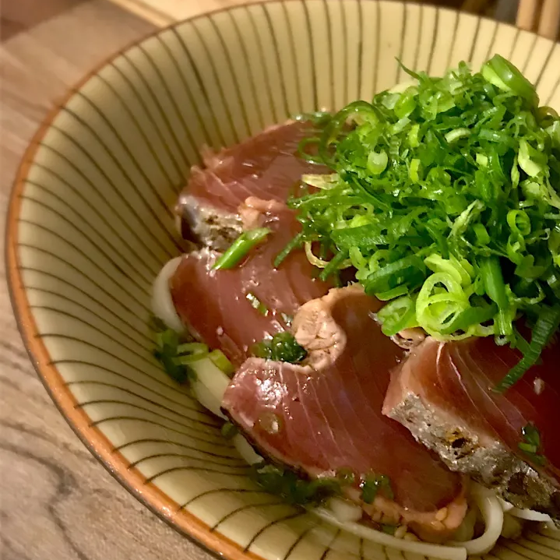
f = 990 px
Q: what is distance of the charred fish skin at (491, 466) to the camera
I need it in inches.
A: Around 8.5 inches.
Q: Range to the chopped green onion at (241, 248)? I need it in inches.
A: About 9.4 inches from the camera.
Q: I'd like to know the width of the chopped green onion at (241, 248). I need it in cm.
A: My estimate is 0.5 centimetres.
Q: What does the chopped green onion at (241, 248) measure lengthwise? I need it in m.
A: Around 0.016 metres, longest side.
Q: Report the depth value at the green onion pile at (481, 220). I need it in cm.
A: Approximately 21.8 centimetres.
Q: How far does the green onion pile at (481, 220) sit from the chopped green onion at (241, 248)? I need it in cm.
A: Roughly 5.9 centimetres in a straight line.
